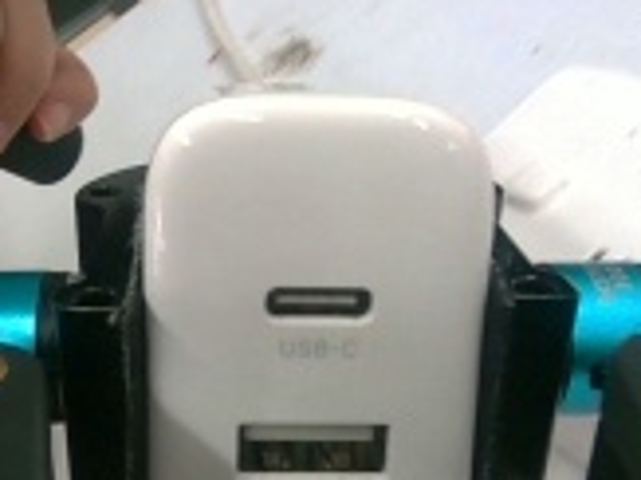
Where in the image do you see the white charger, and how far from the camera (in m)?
(316, 360), 0.088 m

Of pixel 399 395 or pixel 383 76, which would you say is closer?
pixel 399 395

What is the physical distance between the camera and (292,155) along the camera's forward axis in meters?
0.085

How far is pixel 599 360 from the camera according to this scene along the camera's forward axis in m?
0.092

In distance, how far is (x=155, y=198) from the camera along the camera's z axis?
0.278ft

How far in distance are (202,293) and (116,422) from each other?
0.053 feet

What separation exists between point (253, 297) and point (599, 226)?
0.139 metres

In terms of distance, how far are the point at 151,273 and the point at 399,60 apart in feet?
0.919

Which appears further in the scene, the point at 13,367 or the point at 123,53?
the point at 123,53

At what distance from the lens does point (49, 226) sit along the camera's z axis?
38.7 cm

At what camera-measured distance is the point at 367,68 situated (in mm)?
357

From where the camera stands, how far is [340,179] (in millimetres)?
85

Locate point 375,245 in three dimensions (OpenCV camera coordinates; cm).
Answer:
(0.5, 0.1, 8.7)

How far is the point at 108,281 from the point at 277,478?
2.8 centimetres

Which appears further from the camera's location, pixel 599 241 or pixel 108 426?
pixel 599 241

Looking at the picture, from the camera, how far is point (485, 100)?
1.014 feet

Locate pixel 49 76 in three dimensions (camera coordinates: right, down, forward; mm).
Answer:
(-67, -40, 207)

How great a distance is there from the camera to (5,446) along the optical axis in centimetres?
6.2
